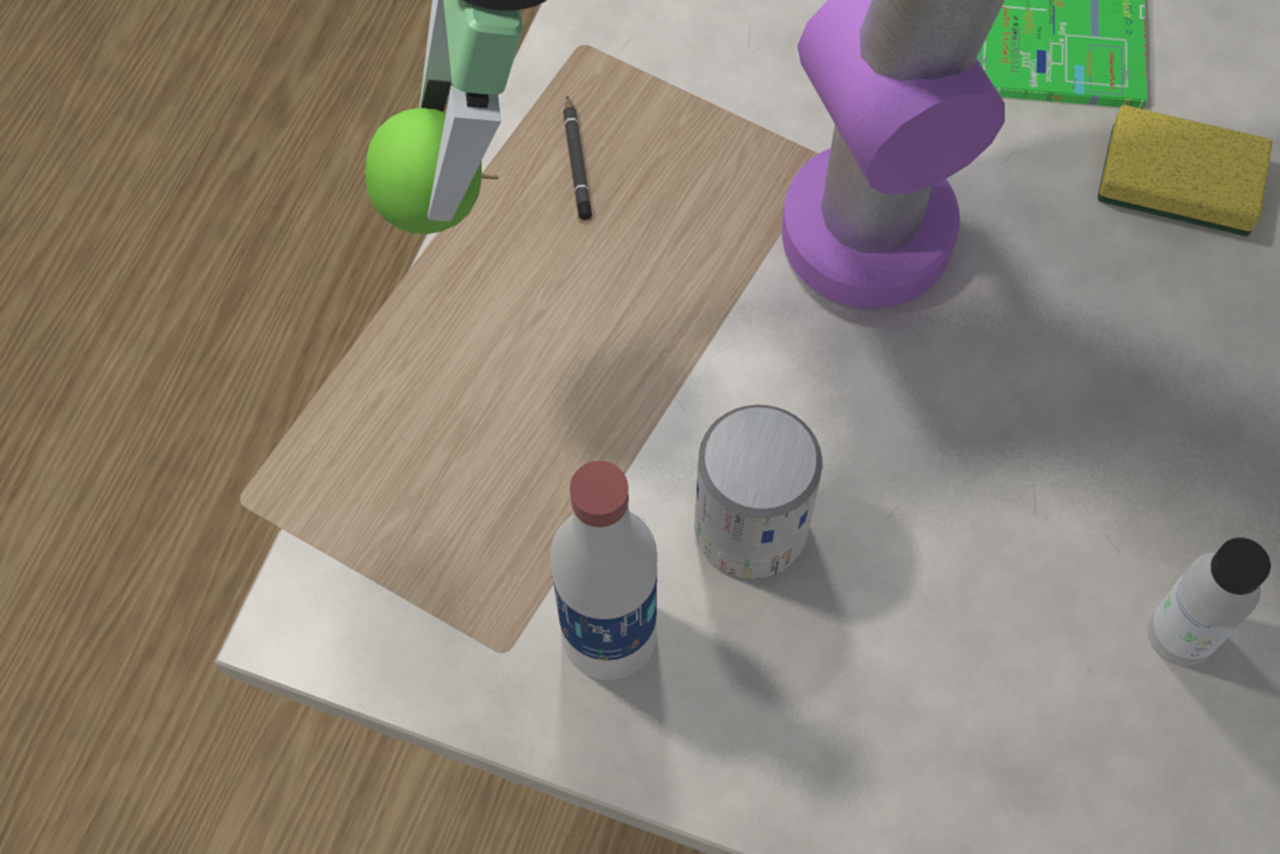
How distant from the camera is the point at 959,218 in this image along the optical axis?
116.1 cm

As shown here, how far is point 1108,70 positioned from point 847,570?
1.455 ft

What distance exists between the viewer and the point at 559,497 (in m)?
1.106

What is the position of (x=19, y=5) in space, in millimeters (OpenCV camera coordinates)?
(-885, -601, 2398)

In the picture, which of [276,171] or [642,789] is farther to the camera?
[276,171]

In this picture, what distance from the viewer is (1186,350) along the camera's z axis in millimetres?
1151

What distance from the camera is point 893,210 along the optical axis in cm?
109.7

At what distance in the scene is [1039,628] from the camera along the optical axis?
3.494ft

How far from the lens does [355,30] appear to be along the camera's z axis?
2.375m

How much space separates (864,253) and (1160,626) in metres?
0.313

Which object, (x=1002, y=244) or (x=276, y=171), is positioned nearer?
(x=1002, y=244)

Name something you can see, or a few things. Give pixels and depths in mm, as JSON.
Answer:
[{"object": "sponge", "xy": [1185, 170], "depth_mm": 1184}, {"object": "can", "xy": [756, 490], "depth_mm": 987}]

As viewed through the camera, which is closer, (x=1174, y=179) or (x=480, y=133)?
(x=480, y=133)

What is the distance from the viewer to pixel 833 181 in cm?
110.6

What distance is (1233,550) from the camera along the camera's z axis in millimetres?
954

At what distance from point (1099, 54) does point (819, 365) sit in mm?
336

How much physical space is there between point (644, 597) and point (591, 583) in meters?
0.044

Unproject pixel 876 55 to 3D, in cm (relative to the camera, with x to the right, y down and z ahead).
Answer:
(13.8, -21.7, 98.3)
